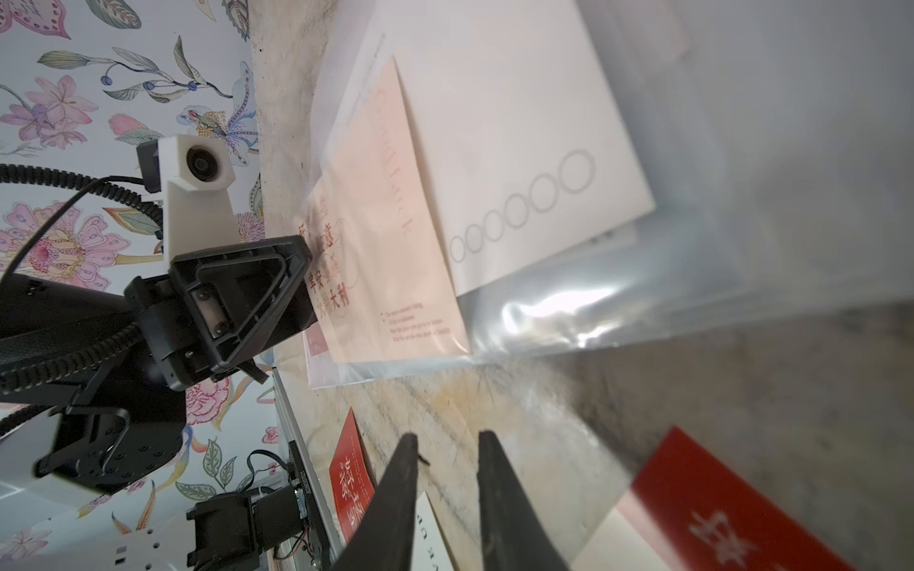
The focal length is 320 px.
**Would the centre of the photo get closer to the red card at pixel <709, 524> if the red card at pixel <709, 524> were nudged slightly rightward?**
no

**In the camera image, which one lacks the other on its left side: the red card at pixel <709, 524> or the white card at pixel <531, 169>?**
the white card

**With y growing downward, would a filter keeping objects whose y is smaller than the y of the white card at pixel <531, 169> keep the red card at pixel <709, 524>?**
no

